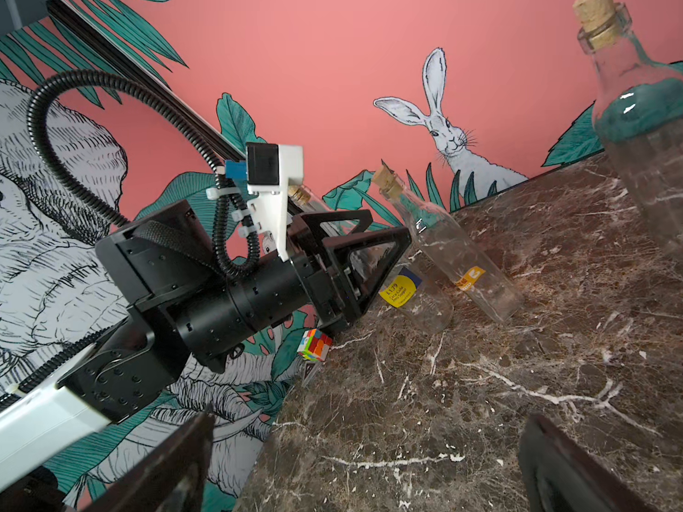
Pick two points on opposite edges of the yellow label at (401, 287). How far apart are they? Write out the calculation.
True size ≈ 5.8 cm
Endpoints: (388, 302), (414, 275)
Size in pixels = √((414 - 388)² + (302 - 275)²) = 37 px
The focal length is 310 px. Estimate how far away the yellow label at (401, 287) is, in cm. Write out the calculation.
Distance from the camera = focal length · true size / size in pixels = 310 · 5.8 / 37 = 48.6 cm
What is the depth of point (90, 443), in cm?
61.7
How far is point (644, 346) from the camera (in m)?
0.312
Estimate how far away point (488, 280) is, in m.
0.409
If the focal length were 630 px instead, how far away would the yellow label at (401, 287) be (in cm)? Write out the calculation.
Distance from the camera = focal length · true size / size in pixels = 630 · 5.8 / 37 = 98.8 cm
